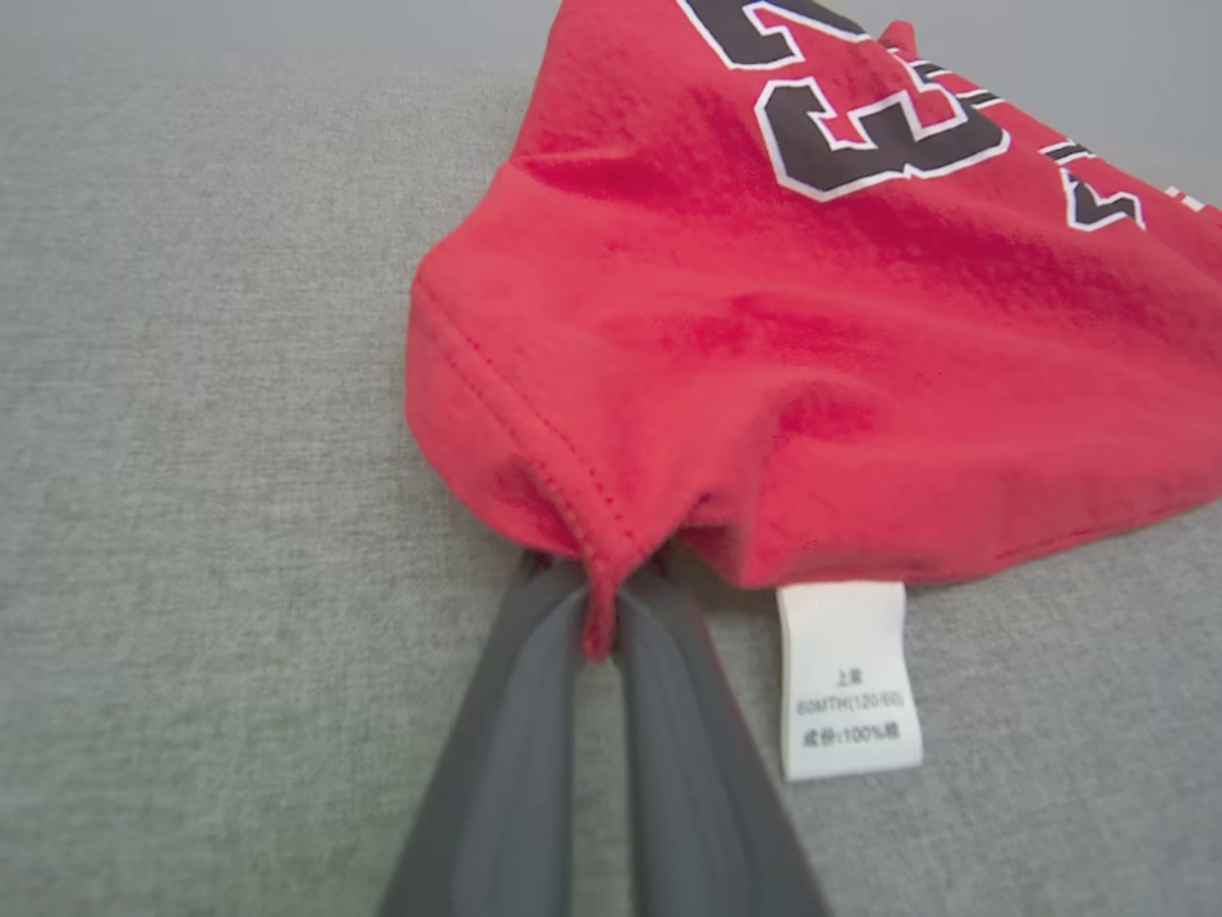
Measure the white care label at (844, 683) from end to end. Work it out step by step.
Actual size ≈ 3.2 cm
Edges: (834, 583), (854, 774)
Size in the image = √((854 − 834)² + (774 − 583)²) = 192 px
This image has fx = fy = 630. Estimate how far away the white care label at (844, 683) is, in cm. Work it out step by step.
Depth = focal length × actual size / size in the image = 630 × 3.2 / 192 = 10.5 cm
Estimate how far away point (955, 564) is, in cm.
12.7
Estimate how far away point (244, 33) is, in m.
0.28
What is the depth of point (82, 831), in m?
0.08
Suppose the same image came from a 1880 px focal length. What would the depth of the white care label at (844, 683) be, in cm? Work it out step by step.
Depth = focal length × actual size / size in the image = 1880 × 3.2 / 192 = 31.3 cm
